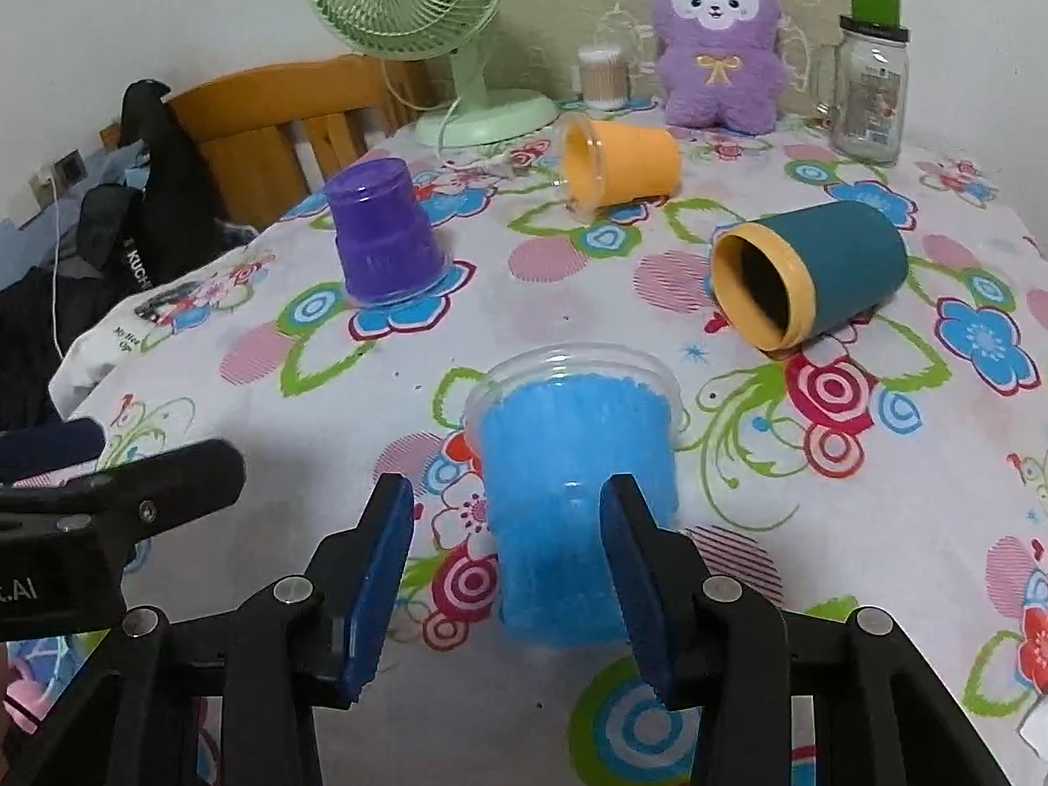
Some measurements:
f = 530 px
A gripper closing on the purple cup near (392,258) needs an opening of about 58 mm.
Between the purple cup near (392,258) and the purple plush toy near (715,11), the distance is 417 mm.
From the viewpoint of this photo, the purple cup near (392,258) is 311 mm away.
